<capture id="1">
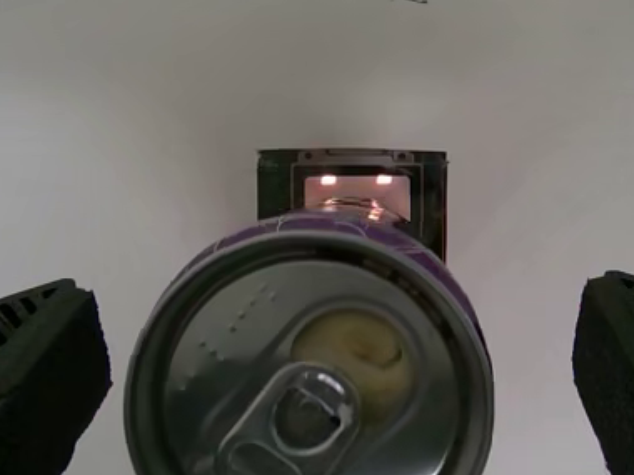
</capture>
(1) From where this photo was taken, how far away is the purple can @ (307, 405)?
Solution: approx. 99 mm
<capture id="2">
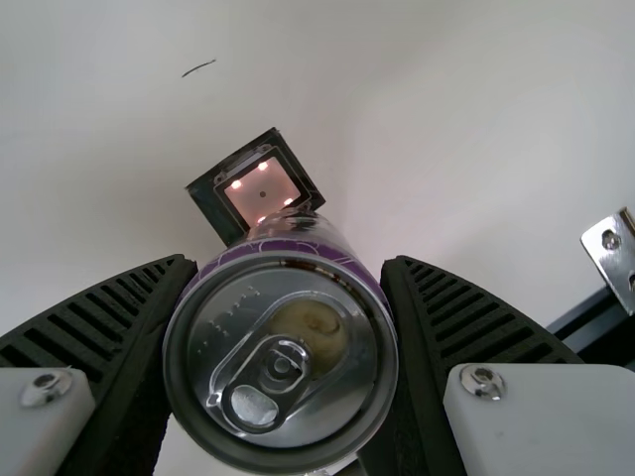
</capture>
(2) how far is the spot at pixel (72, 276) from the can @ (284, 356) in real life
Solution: approx. 220 mm
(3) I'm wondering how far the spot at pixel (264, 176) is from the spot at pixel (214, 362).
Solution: approx. 170 mm
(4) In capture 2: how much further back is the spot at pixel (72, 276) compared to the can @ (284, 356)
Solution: approx. 159 mm
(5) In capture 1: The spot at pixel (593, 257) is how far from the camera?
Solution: approx. 237 mm
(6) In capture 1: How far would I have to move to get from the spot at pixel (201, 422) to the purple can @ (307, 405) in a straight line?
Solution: approx. 17 mm
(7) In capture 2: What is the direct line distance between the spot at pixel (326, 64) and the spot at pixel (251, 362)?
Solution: approx. 206 mm
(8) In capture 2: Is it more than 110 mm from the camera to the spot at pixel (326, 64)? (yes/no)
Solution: yes
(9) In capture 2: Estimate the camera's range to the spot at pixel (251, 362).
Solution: approx. 92 mm
